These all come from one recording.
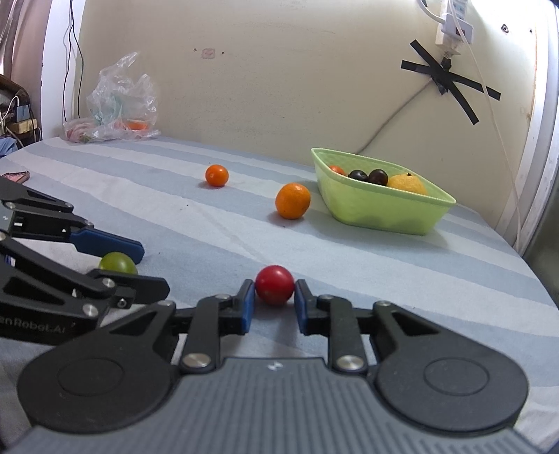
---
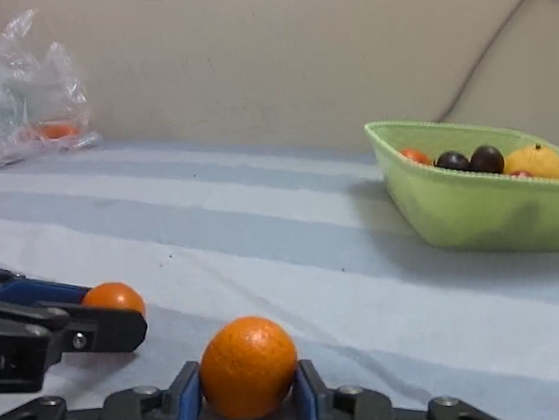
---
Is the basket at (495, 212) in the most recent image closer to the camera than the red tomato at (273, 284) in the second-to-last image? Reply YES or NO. NO
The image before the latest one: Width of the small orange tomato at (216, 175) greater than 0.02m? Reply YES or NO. YES
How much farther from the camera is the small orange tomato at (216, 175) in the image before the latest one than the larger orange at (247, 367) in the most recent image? 0.180m
